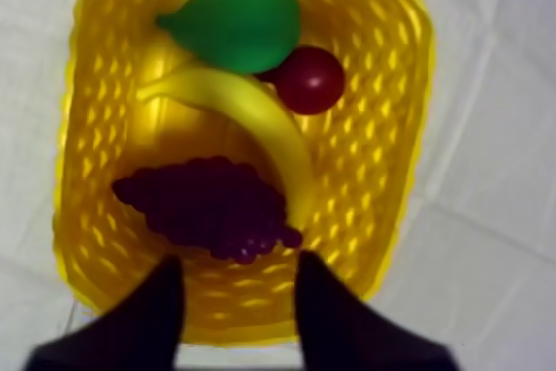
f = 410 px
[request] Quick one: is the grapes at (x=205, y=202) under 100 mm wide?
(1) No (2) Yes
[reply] (2)
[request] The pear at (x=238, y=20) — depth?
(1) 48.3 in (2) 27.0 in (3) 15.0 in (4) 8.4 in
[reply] (4)
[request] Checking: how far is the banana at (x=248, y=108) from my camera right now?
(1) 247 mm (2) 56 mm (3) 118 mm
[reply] (1)
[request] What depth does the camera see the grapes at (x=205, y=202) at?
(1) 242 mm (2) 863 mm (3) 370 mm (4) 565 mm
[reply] (1)
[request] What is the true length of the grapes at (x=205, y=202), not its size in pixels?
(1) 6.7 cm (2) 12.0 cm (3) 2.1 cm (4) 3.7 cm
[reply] (2)
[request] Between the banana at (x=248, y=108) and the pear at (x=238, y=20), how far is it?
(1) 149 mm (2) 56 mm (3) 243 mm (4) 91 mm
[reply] (2)
